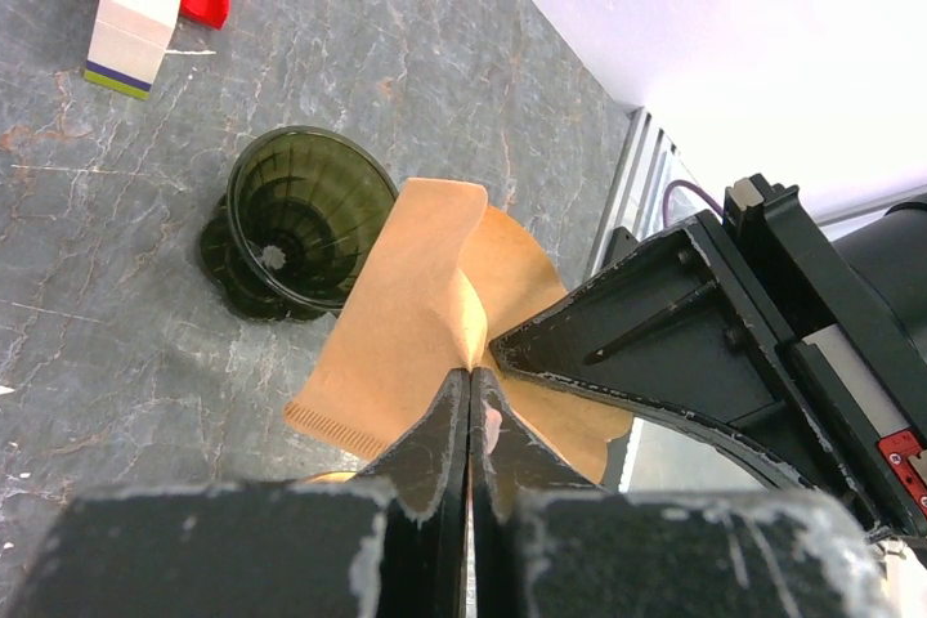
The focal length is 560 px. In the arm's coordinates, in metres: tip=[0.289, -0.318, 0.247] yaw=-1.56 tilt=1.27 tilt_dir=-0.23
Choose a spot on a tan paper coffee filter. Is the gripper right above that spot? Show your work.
Tan paper coffee filter: pixel (394, 346)
Where the gripper would land: (369, 405)
Offset right in the picture ≈ 0.001 m
Offset up in the picture ≈ 0.018 m
Picture right, in the arm's axes = (cos(yaw), sin(yaw)) = (cos(-1.56), sin(-1.56)) = (0.011, -1.000)
Picture up, in the arm's axes = (-sin(yaw), cos(yaw)) = (1.000, 0.011)
Move = offset right * picture right + offset up * picture up = 0.001 * (0.011, -1.000) + 0.018 * (1.000, 0.011) = (0.018, -0.001) m
New position = tip + move = (0.289, -0.318) + (0.018, -0.001) = (0.307, -0.319) m
Length of the move = sqrt(0.018^2 + (-0.001)^2) = 0.018 m
Lined up (within 0.02 m)? 0.018 < 0.02, so yes
